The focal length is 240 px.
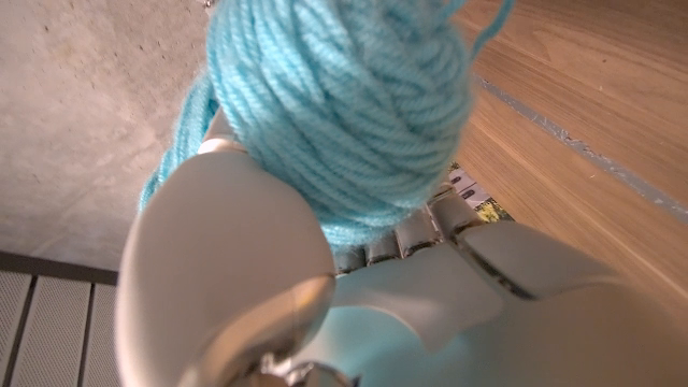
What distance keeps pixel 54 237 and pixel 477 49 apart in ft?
5.207

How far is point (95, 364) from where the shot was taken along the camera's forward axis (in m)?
1.007

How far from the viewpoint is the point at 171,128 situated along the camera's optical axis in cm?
92.2

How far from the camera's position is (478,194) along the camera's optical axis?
58.5cm

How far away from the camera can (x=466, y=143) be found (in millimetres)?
544

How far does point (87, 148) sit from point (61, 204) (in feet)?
0.916

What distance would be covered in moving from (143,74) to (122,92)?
0.092 meters

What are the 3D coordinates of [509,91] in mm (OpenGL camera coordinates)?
(255, 149, -359)

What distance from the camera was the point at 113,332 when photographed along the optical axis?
1.124 m

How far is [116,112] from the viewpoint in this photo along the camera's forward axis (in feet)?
2.668

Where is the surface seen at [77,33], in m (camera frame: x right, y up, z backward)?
(-0.715, 0.417, -0.655)

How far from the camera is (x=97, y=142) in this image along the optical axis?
847 mm

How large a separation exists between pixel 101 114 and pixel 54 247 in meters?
0.681

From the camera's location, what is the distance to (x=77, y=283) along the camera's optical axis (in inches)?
43.88

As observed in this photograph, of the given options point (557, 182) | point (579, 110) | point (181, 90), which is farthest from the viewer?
point (181, 90)

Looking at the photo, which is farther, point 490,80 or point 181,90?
point 181,90

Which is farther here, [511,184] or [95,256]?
[95,256]

